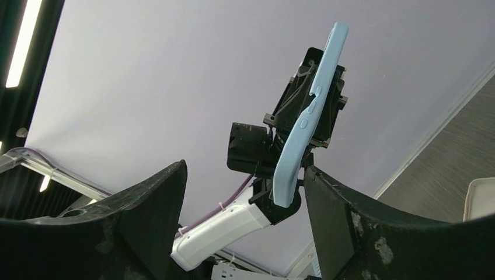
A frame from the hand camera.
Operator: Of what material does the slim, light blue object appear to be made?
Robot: It appears to be plastic.
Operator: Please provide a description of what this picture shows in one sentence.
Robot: Beyond two dark gripper fingers in the foreground, a white and black robotic arm holds a slim, light blue object in front of a plain pale grey surface.
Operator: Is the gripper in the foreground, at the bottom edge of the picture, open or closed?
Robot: It is open.
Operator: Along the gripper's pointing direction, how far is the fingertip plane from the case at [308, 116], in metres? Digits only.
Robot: 0.045
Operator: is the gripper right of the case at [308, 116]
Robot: No
